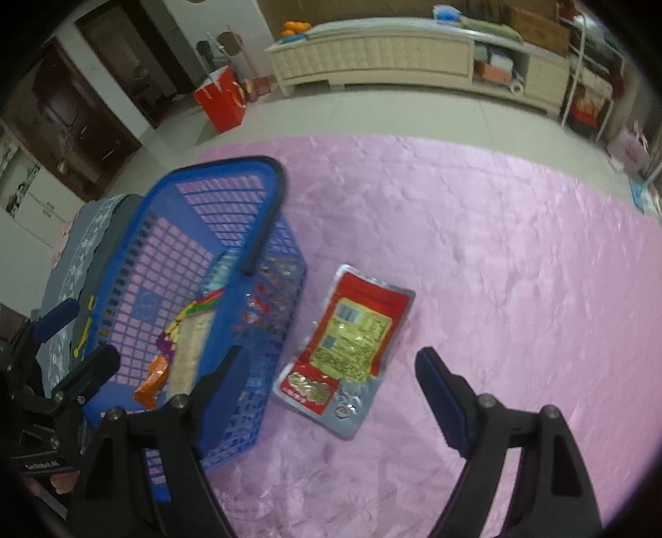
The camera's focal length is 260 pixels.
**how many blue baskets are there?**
there is one blue basket.

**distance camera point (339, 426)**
~20.4 centimeters.

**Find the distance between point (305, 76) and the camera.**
~115.3 centimeters.

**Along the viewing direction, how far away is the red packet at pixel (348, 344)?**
~22.7 centimeters.

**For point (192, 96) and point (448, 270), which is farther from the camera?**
Point (192, 96).

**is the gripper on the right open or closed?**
it's open

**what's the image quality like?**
a bit soft, with dark corners

